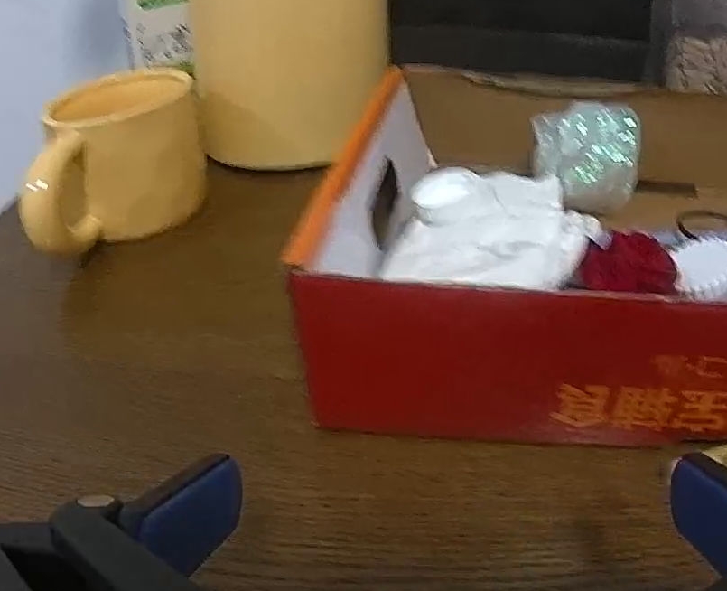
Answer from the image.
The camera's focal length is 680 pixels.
**Question:** Depth to pixel x=286, y=421, please.
[a] 11.9 cm [b] 26.1 cm [c] 5.4 cm
**Answer:** b

**Question:** Which one is less deep in the scene, pixel x=724, y=157 or pixel x=535, y=274?
[a] pixel x=535, y=274 [b] pixel x=724, y=157
**Answer:** a

**Question:** So how far away from us is pixel x=51, y=62 in this picture?
[a] 147.5 cm [b] 73.4 cm
**Answer:** b

